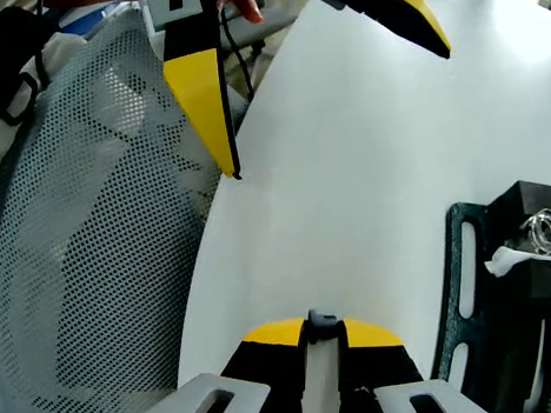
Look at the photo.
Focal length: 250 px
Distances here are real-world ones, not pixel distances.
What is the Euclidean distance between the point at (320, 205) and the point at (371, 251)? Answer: Around 44 millimeters.
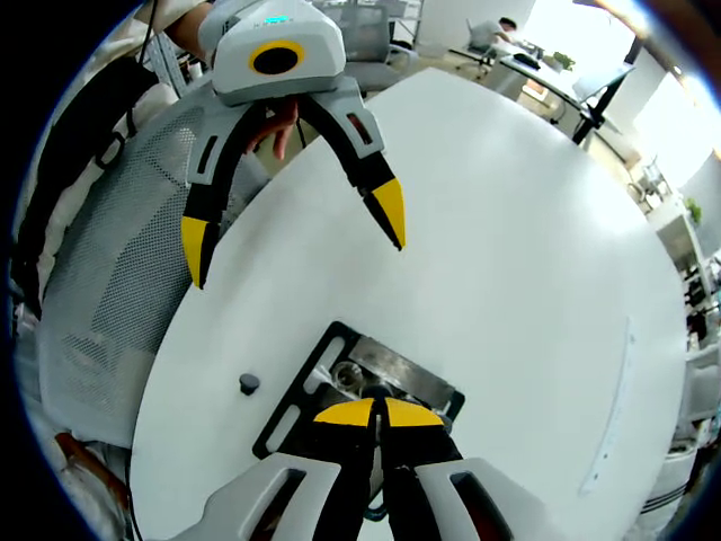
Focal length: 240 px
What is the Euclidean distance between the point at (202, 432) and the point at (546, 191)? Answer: Around 564 millimeters.
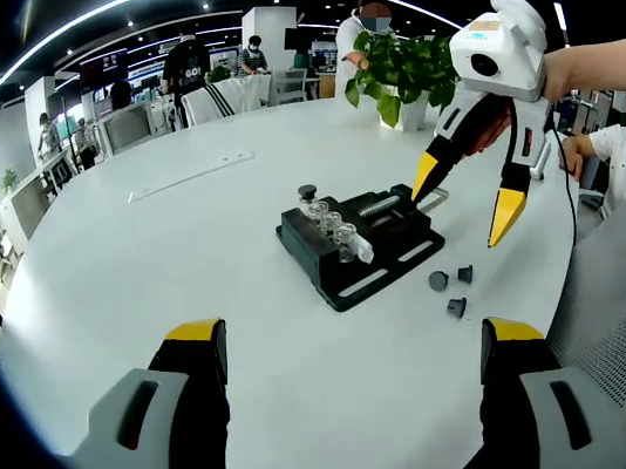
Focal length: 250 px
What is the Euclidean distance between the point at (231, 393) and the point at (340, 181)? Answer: Around 339 millimeters.
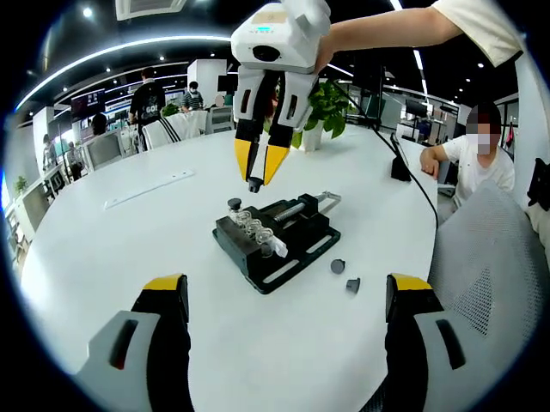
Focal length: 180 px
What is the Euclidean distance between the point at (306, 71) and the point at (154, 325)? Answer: Around 214 millimeters.
